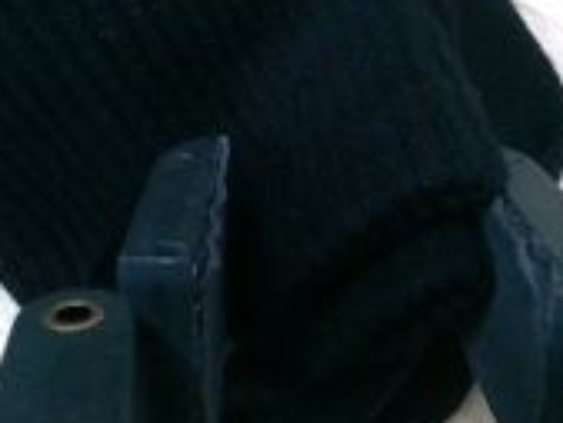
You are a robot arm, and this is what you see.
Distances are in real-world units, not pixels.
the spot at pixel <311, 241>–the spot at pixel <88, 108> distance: 1.3 inches
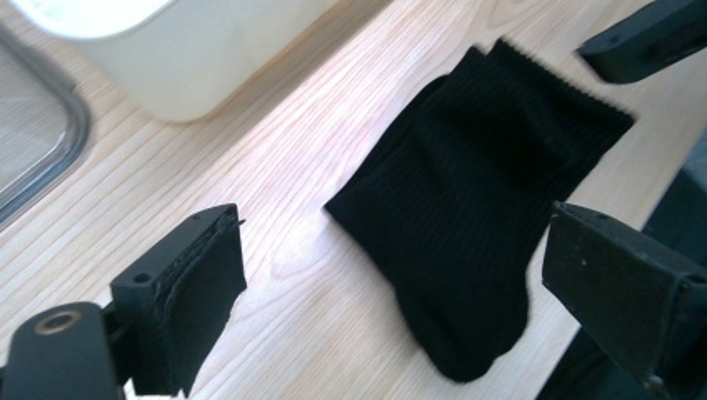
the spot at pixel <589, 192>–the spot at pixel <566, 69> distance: 3.1 inches
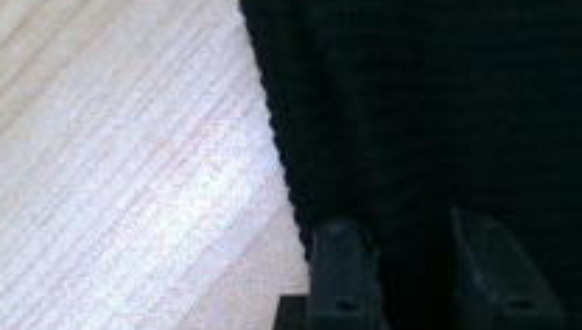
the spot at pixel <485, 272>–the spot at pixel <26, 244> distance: 3.4 inches
